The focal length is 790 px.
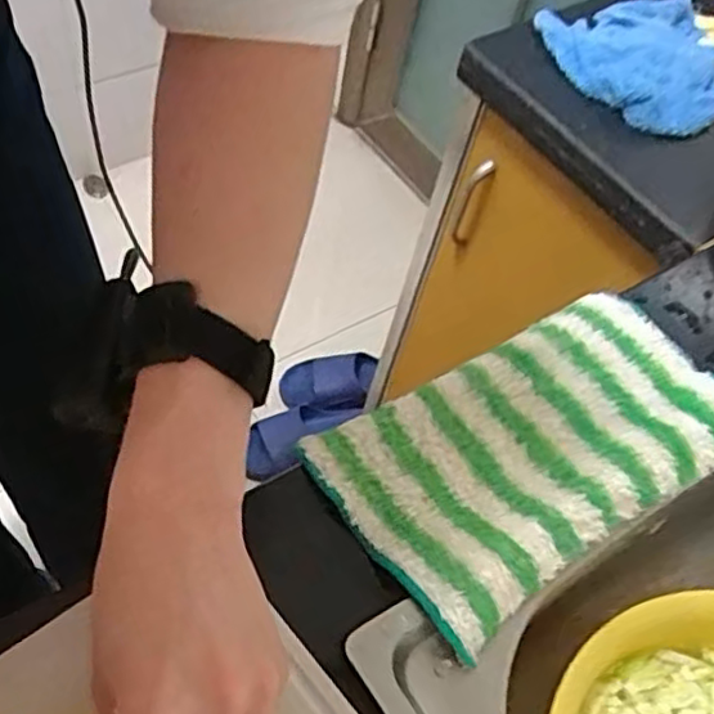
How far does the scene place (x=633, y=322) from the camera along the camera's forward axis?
54.0 centimetres

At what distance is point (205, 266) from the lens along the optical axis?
1.122 feet

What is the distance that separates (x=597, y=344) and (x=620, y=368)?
21 millimetres

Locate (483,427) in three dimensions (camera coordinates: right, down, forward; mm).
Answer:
(72, 44, 473)

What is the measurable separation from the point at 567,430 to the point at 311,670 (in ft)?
0.69

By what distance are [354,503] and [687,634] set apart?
286 millimetres

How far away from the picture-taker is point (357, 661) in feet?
1.22

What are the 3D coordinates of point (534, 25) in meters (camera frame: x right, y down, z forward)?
(0.146, -0.277, 0.729)

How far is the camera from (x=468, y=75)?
723mm

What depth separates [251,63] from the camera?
354mm

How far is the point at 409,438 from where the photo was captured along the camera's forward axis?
45.9 centimetres

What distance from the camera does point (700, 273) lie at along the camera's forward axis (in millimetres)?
589

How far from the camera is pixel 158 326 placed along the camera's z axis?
1.101 feet

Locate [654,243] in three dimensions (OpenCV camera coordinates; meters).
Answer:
(0.215, -0.079, 0.621)

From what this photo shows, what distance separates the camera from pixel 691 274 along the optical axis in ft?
1.91
